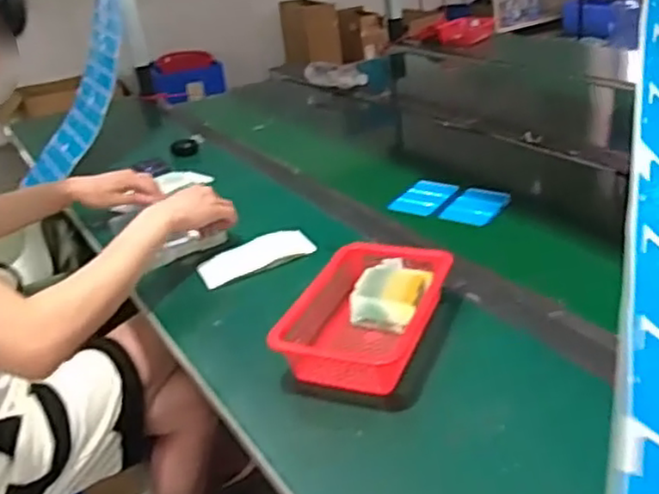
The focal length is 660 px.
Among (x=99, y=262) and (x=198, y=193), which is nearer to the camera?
(x=99, y=262)

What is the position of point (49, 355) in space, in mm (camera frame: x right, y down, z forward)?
(-310, 116, 819)

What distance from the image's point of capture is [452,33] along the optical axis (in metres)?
2.504

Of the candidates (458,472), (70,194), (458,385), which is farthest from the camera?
(70,194)

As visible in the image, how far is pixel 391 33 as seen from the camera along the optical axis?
2.533 metres

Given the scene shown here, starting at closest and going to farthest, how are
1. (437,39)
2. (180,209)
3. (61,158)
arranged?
(180,209)
(61,158)
(437,39)

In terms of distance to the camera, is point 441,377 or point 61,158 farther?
point 61,158

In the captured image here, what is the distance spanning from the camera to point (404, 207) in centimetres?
113.7

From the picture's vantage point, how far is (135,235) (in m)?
0.940

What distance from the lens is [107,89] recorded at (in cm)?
144.2

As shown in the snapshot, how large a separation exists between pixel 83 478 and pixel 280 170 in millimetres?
617

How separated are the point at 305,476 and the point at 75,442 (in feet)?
1.779

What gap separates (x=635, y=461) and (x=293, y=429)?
0.532 meters

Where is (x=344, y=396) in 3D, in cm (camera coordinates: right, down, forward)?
(2.2, 16.0, 75.6)

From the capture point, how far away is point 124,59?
6.594 ft

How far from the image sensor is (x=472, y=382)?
719 mm

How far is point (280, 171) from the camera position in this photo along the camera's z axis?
4.437ft

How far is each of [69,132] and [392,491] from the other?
1.217 metres

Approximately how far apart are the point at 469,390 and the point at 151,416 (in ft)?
2.213

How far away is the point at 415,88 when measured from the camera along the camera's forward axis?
272.1 cm

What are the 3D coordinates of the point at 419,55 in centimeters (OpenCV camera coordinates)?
(37.4, -78.7, 259.8)

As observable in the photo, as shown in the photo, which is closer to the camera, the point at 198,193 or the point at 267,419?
the point at 267,419

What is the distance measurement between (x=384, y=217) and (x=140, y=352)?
456mm
